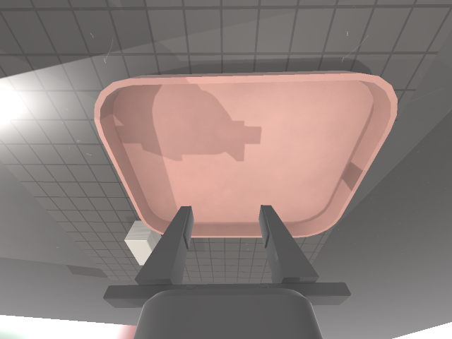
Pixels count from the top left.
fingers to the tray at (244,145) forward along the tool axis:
6 centimeters
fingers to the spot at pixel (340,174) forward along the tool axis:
6 centimeters
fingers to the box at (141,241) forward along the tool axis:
3 centimeters
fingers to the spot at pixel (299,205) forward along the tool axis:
6 centimeters
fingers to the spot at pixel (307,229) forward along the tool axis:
5 centimeters
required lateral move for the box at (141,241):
left
